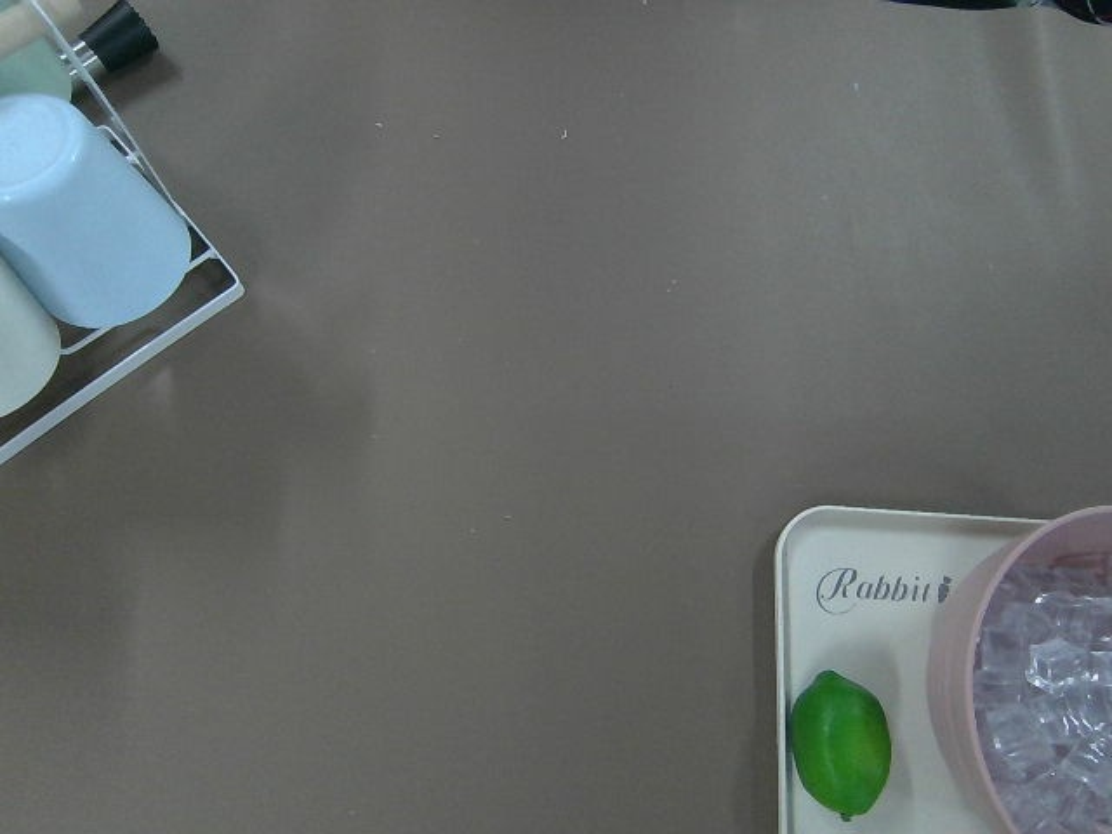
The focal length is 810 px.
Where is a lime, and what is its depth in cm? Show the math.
Location: (843, 746)
Endpoints: (807, 791), (875, 695)
Size in the image = √((875 − 807)² + (791 − 695)²) = 118 px
True size ≈ 6.2 cm
Distance = focal length × true size ÷ size in the image = 810 × 6.2 ÷ 118 = 42.6 cm
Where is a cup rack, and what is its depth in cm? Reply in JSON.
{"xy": [212, 306], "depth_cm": 46.8}
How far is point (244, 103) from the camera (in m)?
0.50
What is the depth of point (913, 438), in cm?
51.6
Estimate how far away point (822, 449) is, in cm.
50.6
